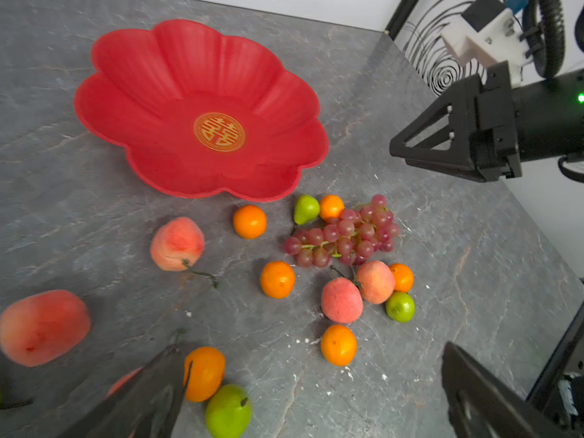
- If the wrist rolled 180 degrees so the camera is upside down, would the gold emblem @ 220,132 show up to the left or right of the orange @ 338,340?
- Right.
- Which way should the red fruit bowl @ 191,95 slide to get farther from the centre of the photo, left or right?
- Left.
- Would rotating the camera to the right push the red fruit bowl @ 191,95 further from the centre of view?
- Yes.
- In a y-up frame laid over the photo, is the y component of the offset vector from the gold emblem @ 220,132 toward the orange @ 338,340 positive or negative?
- Negative.
- From the camera's view, which of left or right makes the statement 'the orange @ 338,340 lies to the ___ of the gold emblem @ 220,132' true?
- Right.
